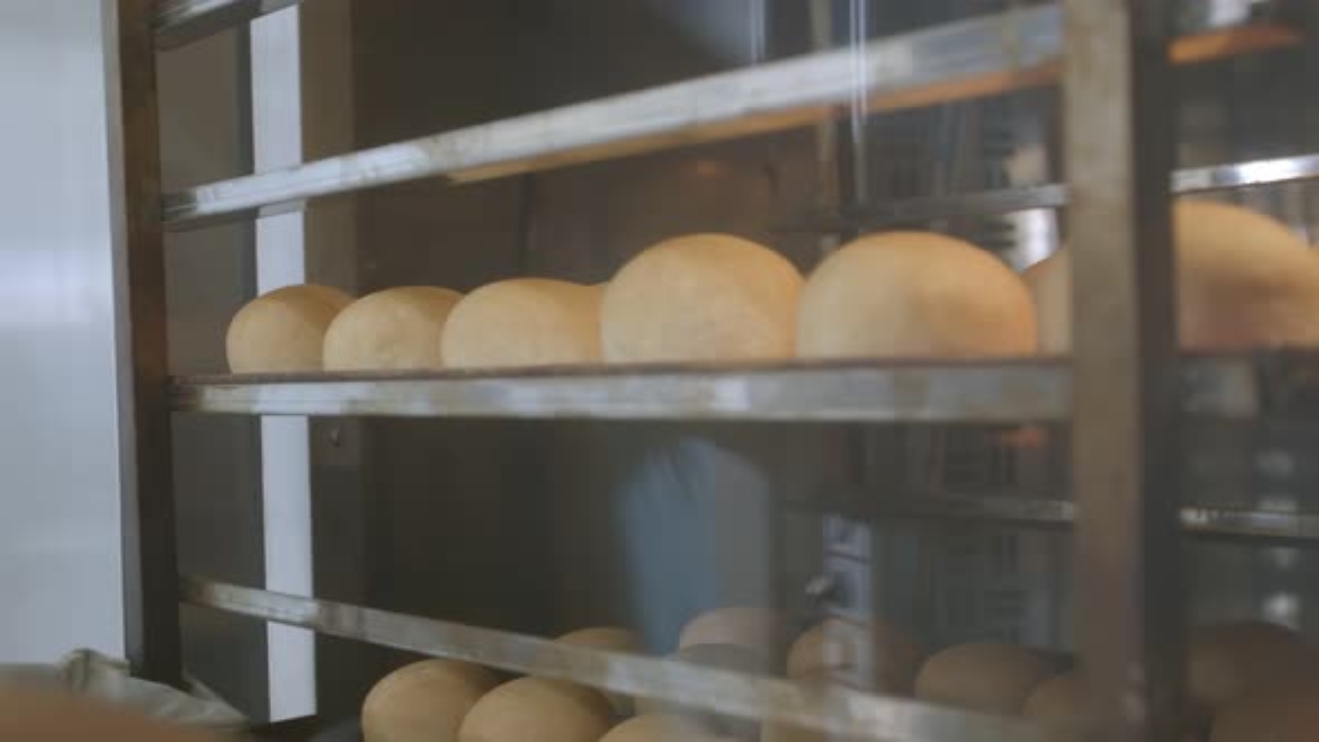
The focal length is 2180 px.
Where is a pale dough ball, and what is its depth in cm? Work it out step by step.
Position in the image: (915, 302)
Edges: (803, 300), (1033, 307)
Size in the image = √((1033 - 803)² + (307 - 300)²) = 230 px
Real size ≈ 15.5 cm
Distance from the camera = focal length × real size / size in the image = 2180 × 15.5 / 230 = 146.9 cm
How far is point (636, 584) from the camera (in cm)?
216.9
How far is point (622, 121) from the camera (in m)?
1.56
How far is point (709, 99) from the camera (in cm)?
150.2
